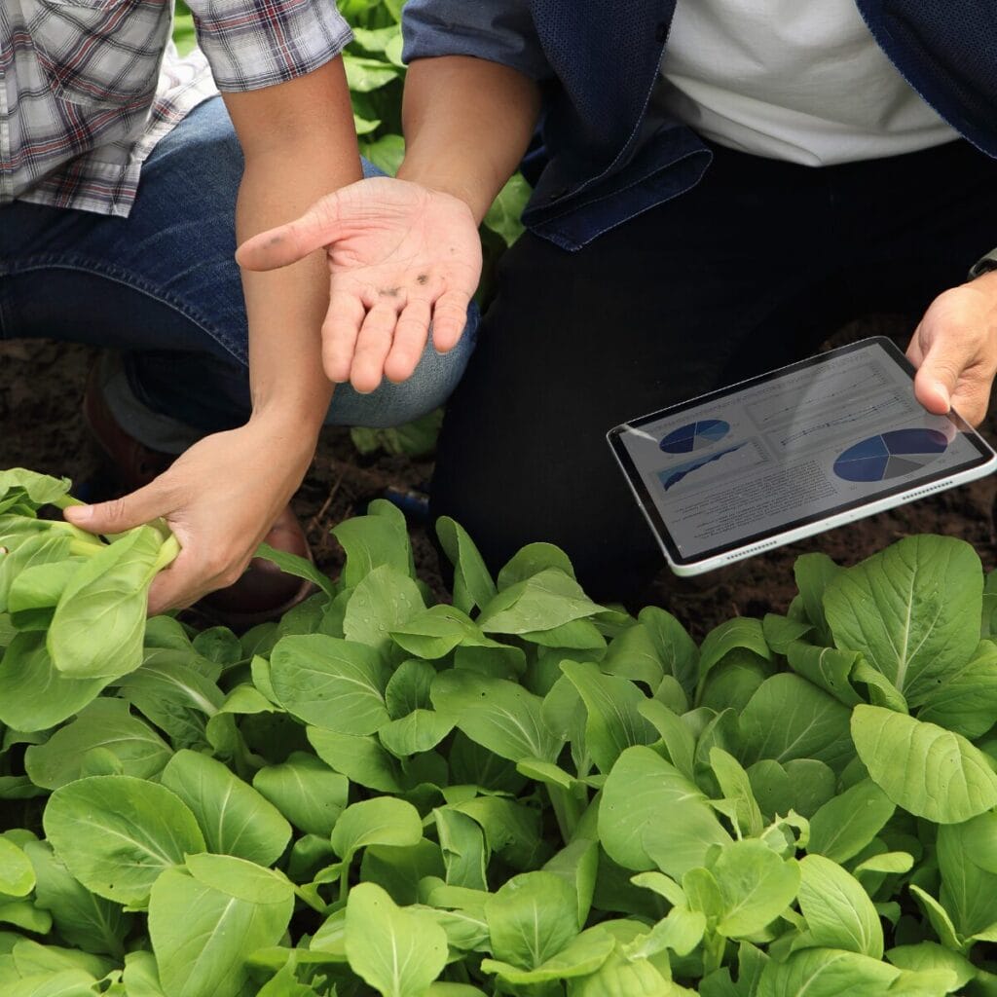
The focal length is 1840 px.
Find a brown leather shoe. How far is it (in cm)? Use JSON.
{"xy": [256, 577], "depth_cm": 138.6}
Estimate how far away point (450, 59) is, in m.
1.312
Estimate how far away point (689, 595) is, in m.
1.457
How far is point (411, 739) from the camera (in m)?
1.039
